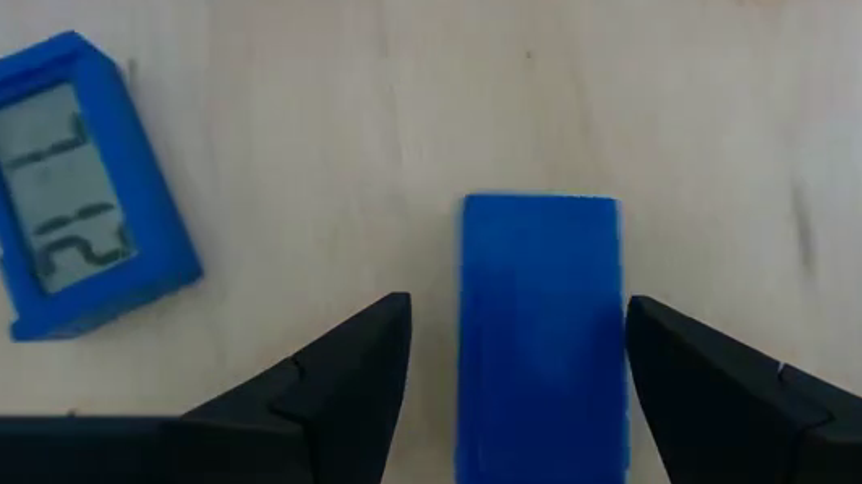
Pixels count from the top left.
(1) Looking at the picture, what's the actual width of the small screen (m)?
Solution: 0.020 m
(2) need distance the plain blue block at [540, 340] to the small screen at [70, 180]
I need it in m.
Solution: 0.108 m
